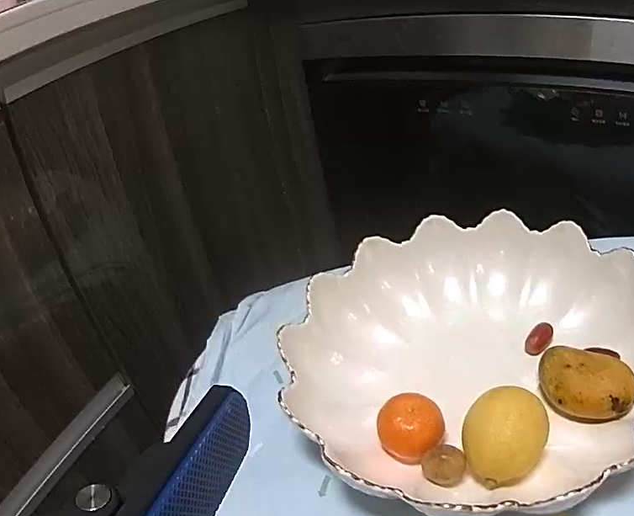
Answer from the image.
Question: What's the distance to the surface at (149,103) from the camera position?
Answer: ~529 millimeters

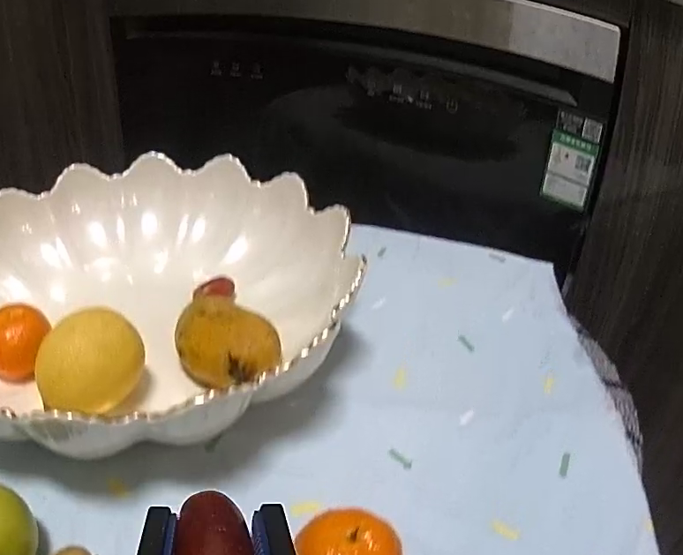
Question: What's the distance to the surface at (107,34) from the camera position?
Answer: ~625 millimeters

